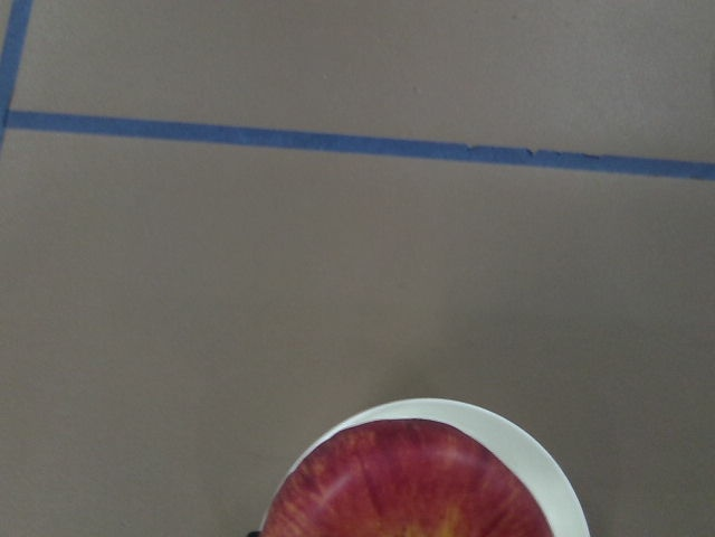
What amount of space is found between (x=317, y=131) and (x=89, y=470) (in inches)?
7.51

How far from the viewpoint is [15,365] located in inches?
9.28

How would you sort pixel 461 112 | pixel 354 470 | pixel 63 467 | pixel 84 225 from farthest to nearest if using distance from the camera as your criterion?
pixel 461 112 → pixel 84 225 → pixel 63 467 → pixel 354 470

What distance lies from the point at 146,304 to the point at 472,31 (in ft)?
0.722

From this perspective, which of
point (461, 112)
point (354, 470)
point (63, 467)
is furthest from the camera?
point (461, 112)

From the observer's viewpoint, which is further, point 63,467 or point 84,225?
point 84,225

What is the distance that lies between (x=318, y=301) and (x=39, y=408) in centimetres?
13.4

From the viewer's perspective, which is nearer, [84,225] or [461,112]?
[84,225]

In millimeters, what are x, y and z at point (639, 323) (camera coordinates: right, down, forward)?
(140, 26, 258)

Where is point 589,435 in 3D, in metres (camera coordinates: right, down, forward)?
(0.109, 0.078, 0.245)

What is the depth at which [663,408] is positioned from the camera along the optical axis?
25.0cm

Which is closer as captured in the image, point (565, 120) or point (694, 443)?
point (694, 443)

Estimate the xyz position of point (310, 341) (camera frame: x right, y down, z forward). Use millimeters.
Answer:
(-23, 33, 246)

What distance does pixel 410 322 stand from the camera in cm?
25.0

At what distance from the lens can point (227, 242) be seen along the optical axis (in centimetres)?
25.2

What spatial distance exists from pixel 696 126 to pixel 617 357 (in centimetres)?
13.5

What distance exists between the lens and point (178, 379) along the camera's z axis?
0.784 ft

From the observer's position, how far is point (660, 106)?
280 millimetres

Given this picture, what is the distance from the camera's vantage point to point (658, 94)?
281 mm

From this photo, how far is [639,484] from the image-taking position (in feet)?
0.796

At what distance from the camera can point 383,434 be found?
0.170 meters

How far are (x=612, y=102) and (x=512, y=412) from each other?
17.3 centimetres

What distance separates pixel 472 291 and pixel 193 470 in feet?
0.503
